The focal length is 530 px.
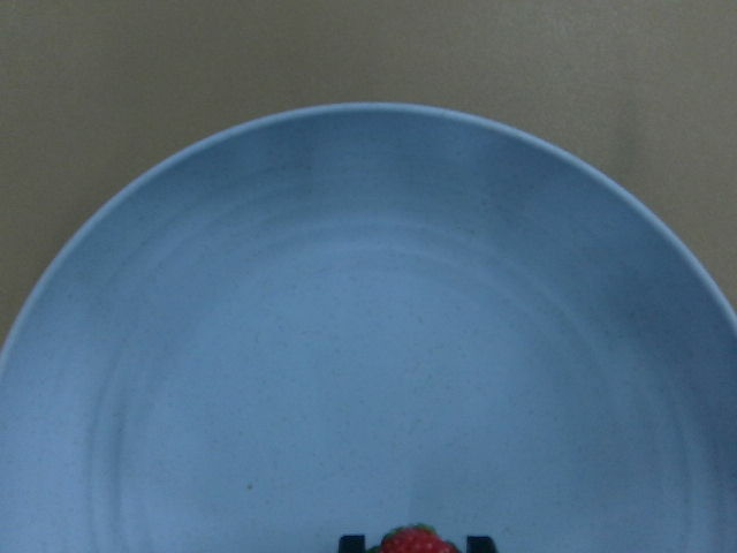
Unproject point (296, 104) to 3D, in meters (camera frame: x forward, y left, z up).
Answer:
(0.184, 0.025, 0.059)

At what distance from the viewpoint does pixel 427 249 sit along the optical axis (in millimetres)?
172

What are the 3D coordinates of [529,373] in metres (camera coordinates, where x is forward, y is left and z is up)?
(0.168, -0.050, -0.031)

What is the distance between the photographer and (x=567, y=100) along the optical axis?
0.178 m

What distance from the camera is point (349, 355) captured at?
17.3cm

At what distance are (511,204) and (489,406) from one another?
64 millimetres

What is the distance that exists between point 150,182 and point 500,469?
5.40 inches

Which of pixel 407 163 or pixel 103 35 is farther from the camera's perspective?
pixel 103 35

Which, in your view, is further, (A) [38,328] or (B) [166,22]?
(B) [166,22]

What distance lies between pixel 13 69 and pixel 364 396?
0.173 metres

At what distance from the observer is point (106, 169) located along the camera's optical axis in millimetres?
187

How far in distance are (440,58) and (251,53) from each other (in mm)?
66

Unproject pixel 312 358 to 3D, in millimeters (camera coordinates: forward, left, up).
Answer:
(174, 19, -27)

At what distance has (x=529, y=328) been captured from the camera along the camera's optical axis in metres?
0.169

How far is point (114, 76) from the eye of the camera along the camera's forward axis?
19.0 cm

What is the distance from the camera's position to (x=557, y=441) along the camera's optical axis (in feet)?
0.545

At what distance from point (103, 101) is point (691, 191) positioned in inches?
8.00

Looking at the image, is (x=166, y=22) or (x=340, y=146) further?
(x=166, y=22)

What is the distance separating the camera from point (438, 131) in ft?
0.507

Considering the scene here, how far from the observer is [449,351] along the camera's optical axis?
0.171 metres

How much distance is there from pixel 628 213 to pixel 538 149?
0.031 meters
